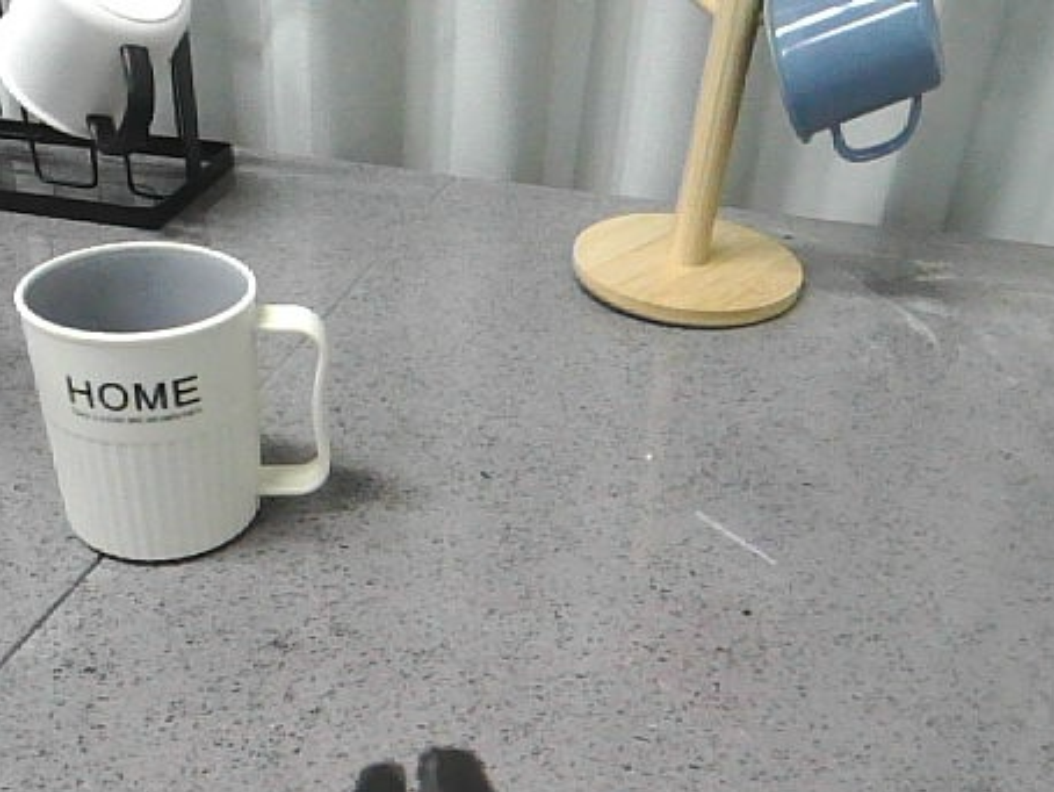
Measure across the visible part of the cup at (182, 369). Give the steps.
Real size: about 11.5 cm
Edges: (152, 243), (223, 541)
Size in pixels = sqrt((223 - 152)^2 + (541 - 243)^2) = 306 px
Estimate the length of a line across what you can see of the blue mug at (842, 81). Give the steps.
Real size: about 7.3 cm
Edges: (778, 81), (941, 81)
Size in pixels = 941 - 778 = 163 px
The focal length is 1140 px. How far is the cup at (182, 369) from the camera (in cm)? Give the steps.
Depth = focal length * real size / size in pixels = 1140 * 11.5 / 306 = 42.8 cm
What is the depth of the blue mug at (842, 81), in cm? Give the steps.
Depth = focal length * real size / size in pixels = 1140 * 7.3 / 163 = 51.1 cm
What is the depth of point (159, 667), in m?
0.386
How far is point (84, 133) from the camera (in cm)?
66.9
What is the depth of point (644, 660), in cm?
39.3
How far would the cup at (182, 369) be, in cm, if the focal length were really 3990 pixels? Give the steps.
Depth = focal length * real size / size in pixels = 3990 * 11.5 / 306 = 150.0 cm
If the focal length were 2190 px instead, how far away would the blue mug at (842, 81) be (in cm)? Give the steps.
Depth = focal length * real size / size in pixels = 2190 * 7.3 / 163 = 98.1 cm
